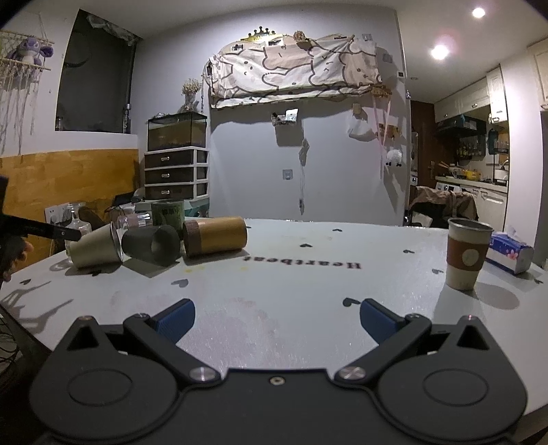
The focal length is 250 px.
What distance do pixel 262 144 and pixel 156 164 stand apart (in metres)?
0.597

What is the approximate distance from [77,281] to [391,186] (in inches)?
53.49

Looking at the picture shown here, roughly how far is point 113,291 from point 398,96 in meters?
1.440

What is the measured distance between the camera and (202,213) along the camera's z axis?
139.2 cm

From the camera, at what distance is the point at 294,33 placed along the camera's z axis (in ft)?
3.459

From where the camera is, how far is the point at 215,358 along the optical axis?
0.707ft

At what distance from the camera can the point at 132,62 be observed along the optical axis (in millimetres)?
1273

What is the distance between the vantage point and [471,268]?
11.81 inches

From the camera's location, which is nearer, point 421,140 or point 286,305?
point 286,305

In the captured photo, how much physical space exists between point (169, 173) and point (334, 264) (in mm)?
1105

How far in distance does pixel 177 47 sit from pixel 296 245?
160.5 centimetres

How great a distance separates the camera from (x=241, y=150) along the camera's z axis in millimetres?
1353

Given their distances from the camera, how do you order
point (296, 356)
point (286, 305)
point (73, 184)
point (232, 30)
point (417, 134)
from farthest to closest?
1. point (417, 134)
2. point (232, 30)
3. point (73, 184)
4. point (286, 305)
5. point (296, 356)

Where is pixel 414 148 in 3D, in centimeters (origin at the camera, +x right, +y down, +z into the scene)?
(181.4, -119.6, 294.7)

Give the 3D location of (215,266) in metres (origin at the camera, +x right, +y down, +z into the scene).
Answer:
(-0.113, 0.052, 0.437)

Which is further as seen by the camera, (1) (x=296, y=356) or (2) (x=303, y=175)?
(2) (x=303, y=175)

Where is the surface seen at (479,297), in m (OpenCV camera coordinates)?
(0.305, 0.092, 0.292)

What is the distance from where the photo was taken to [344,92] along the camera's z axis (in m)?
1.132

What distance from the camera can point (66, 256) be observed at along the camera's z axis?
445 mm

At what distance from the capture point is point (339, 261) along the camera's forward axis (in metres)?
0.461

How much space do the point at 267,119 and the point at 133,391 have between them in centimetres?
140.6

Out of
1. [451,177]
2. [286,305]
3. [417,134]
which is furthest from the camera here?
[417,134]

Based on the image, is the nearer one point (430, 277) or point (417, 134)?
point (430, 277)
